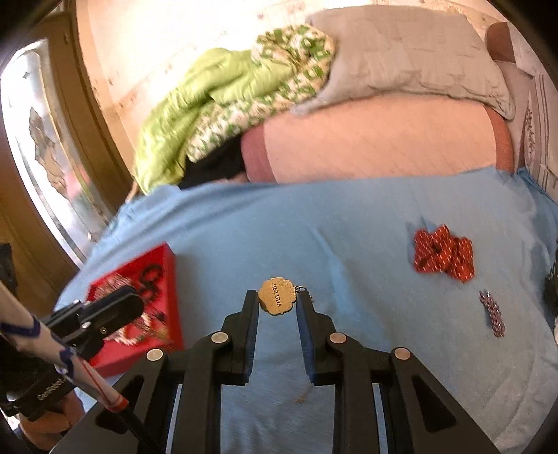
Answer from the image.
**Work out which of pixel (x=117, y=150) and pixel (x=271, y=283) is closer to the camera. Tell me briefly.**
The closer one is pixel (x=271, y=283).

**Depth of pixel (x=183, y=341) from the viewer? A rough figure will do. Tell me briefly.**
0.25 m, roughly.

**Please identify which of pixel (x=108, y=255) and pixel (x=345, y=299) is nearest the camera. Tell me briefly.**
The nearer one is pixel (x=345, y=299).

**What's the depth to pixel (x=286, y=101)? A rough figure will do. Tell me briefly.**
Approximately 0.46 m.

